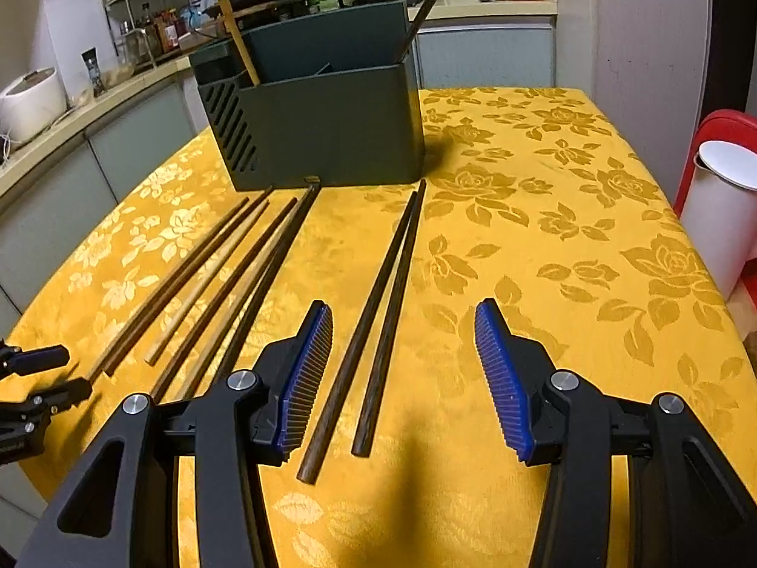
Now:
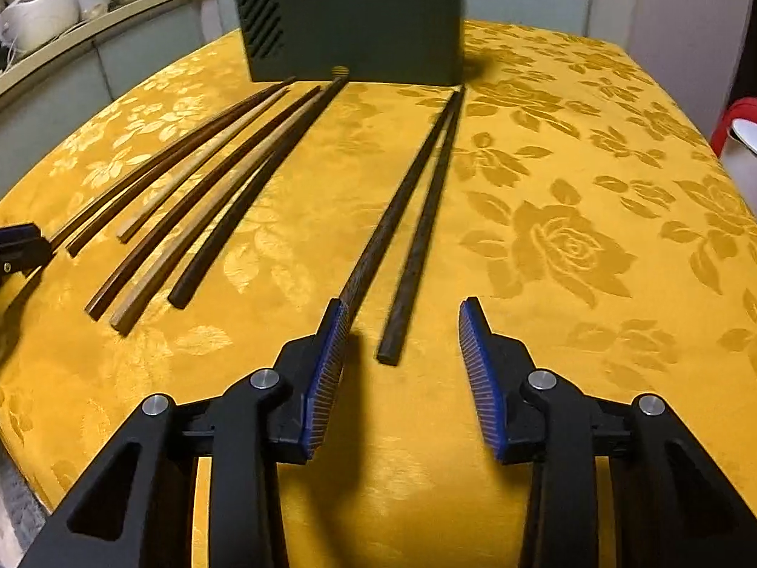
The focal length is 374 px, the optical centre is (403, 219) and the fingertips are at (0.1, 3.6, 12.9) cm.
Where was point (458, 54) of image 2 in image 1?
[416, 148]
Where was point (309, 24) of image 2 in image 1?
[278, 140]
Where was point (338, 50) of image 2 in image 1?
[308, 161]
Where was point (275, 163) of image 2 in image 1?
[265, 287]
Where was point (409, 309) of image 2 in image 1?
[375, 415]
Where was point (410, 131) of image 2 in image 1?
[375, 243]
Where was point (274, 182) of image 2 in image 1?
[266, 307]
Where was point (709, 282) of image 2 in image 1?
[642, 356]
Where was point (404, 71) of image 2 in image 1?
[369, 173]
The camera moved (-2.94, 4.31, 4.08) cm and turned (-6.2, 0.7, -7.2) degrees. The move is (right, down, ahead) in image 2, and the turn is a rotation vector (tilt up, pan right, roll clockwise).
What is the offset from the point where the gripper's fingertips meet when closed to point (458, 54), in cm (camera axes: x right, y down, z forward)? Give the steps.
Match in image 1: (416, 148)
Lens distortion: too large to triangulate
Estimated depth ≈ 28.7 cm
Right of the camera ≈ 4.6 cm
Down from the camera ≈ -13.6 cm
Offset = (right, down, depth) − fingertips = (4.6, -13.6, 28.7) − (0.1, 3.6, 12.9) = (4.5, -17.2, 15.8) cm
Would the fingertips close on that exact spot? no
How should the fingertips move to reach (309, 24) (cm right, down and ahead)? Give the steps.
Match in image 1: (278, 140)
Lens distortion: too large to triangulate
Estimated depth ≈ 28.4 cm
Right of the camera ≈ -8.1 cm
Down from the camera ≈ -16.8 cm
Offset = (right, down, depth) − fingertips = (-8.1, -16.8, 28.4) − (0.1, 3.6, 12.9) = (-8.2, -20.4, 15.5) cm
Would the fingertips close on that exact spot? no
